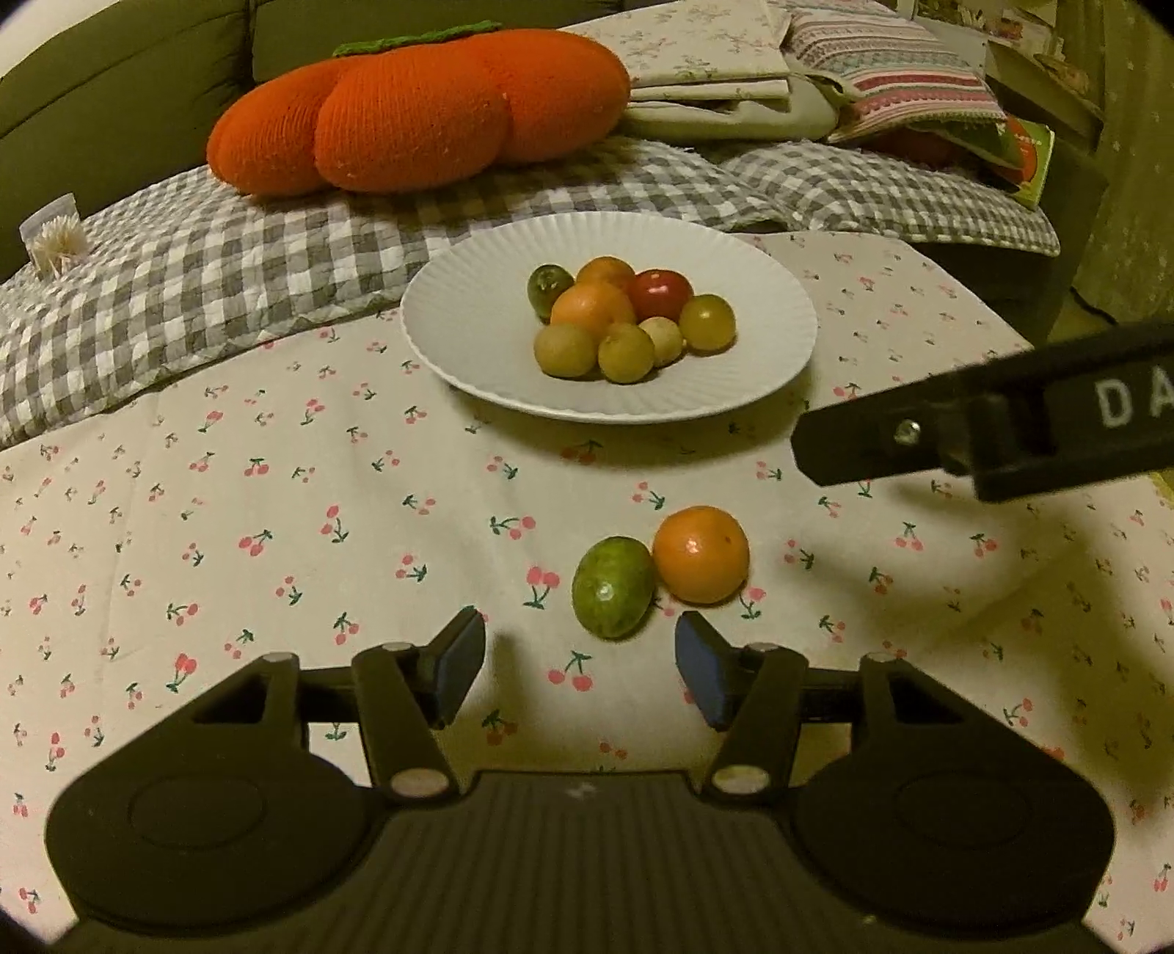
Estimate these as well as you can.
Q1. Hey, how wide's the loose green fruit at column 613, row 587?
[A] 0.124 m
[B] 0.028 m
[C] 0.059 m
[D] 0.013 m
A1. B

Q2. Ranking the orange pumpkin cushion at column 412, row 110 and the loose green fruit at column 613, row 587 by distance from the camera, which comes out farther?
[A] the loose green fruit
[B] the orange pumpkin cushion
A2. B

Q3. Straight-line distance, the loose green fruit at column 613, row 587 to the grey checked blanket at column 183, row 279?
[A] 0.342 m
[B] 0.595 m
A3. A

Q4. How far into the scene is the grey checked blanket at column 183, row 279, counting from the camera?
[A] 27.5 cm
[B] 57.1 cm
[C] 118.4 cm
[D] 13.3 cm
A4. A

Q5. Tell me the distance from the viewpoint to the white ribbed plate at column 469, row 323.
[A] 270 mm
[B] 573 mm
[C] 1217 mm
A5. A

